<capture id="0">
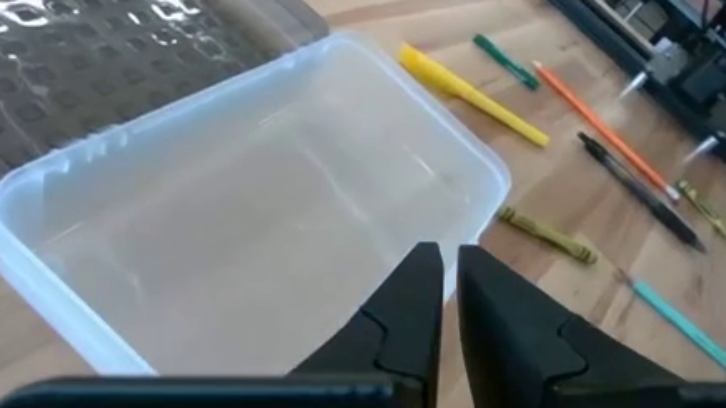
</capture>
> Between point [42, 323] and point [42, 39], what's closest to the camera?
point [42, 323]
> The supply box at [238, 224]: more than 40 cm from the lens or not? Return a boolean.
false
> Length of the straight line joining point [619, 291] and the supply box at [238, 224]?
approximately 25.4 cm
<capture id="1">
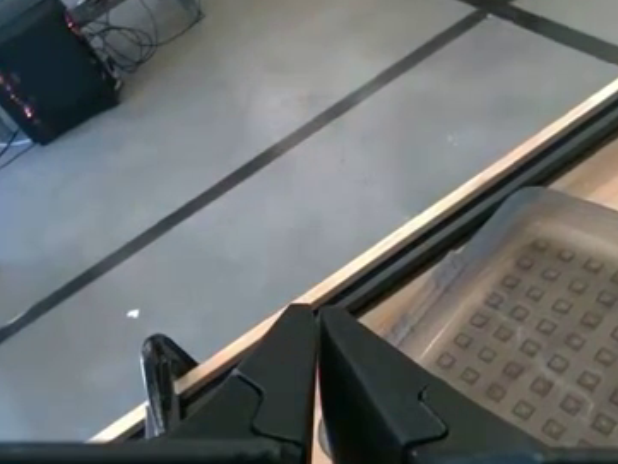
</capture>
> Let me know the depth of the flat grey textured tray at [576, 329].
approximately 32.8 cm
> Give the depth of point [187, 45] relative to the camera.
approximately 273.4 cm
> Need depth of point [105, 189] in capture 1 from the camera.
approximately 217.7 cm
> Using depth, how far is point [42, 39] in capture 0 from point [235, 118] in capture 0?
approximately 9.3 cm
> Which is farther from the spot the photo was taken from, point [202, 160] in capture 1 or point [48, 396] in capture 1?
point [202, 160] in capture 1
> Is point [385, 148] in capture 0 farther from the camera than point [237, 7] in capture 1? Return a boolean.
false
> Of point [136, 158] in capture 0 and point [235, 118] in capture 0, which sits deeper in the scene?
point [235, 118] in capture 0
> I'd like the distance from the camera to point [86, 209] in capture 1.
approximately 213.1 cm
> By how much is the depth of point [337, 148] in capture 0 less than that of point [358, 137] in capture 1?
153.2 cm
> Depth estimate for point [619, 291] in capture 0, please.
approximately 35.0 cm
